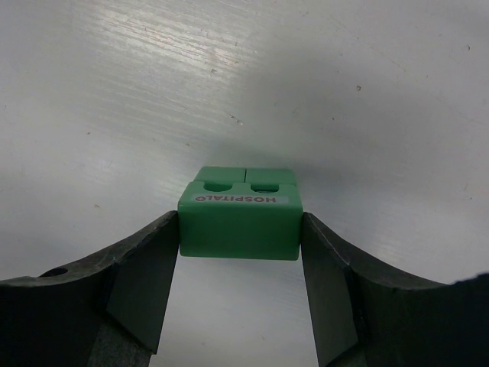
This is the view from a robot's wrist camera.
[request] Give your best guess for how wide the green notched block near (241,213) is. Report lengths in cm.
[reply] 5.7 centimeters
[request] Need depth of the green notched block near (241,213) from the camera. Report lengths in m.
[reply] 0.138 meters
